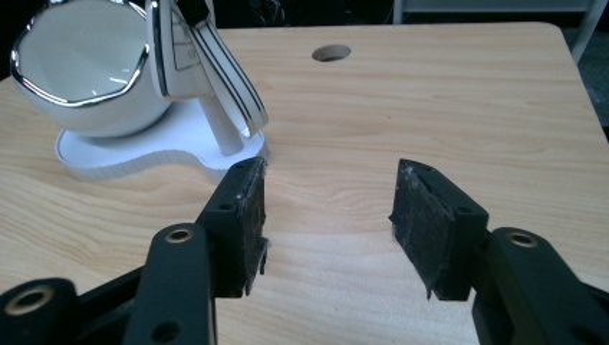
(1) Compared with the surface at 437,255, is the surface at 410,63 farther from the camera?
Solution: Yes.
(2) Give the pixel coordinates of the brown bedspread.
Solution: No brown bedspread in view.
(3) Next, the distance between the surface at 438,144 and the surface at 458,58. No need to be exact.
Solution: 15 centimeters.
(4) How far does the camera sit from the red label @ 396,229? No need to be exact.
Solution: Not in frame.
